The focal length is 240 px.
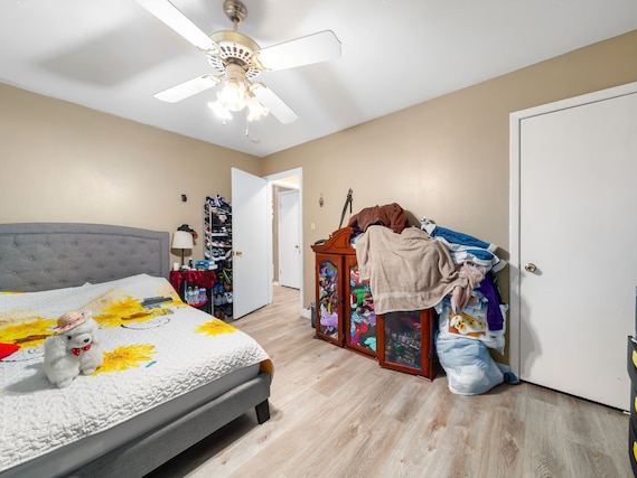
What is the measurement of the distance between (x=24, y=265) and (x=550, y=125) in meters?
4.27

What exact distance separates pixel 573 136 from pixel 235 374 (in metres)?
2.72

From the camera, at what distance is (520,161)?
1811 mm

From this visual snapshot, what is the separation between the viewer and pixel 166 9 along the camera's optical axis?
98cm

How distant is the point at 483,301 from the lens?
1.70 m

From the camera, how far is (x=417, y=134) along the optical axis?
2.29 m

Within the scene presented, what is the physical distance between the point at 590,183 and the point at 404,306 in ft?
4.92

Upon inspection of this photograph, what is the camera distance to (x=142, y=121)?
2.62m

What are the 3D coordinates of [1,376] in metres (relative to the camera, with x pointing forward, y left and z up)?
(1.08, 1.42, -0.62)

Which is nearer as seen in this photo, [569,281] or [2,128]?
[569,281]

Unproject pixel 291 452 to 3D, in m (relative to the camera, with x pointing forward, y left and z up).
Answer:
(1.28, 0.14, -1.15)

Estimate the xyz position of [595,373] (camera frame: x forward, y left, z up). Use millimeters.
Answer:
(1591, -1881, -913)

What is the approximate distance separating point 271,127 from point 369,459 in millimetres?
2994

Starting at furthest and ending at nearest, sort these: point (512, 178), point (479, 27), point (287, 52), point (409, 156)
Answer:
point (409, 156), point (512, 178), point (479, 27), point (287, 52)

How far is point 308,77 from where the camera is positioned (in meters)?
1.87

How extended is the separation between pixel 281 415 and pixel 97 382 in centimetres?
102

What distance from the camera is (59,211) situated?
2.22 metres

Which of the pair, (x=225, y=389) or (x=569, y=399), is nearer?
(x=225, y=389)

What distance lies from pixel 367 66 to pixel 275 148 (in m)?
1.95

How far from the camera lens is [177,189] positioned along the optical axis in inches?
116

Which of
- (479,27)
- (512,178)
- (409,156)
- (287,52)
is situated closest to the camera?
(287,52)

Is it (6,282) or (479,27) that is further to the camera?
(6,282)

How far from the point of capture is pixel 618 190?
4.94 ft
